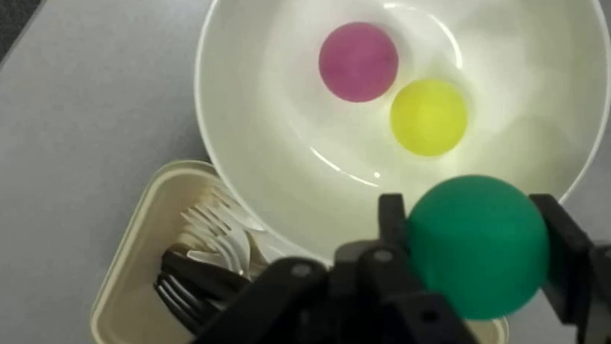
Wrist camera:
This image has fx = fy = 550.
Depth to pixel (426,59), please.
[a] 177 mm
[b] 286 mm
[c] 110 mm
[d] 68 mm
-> b
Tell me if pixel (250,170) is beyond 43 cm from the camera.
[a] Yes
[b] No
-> b
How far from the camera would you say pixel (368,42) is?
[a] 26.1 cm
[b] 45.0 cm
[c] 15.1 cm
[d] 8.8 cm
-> a
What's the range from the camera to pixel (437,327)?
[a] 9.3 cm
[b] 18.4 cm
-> a
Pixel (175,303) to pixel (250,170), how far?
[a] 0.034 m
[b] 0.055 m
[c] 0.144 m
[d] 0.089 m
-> c
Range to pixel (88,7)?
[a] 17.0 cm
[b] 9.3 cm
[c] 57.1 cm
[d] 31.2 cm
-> d
